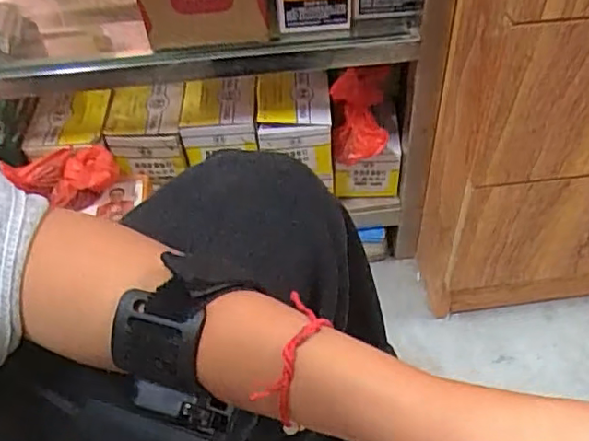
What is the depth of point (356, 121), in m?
0.677
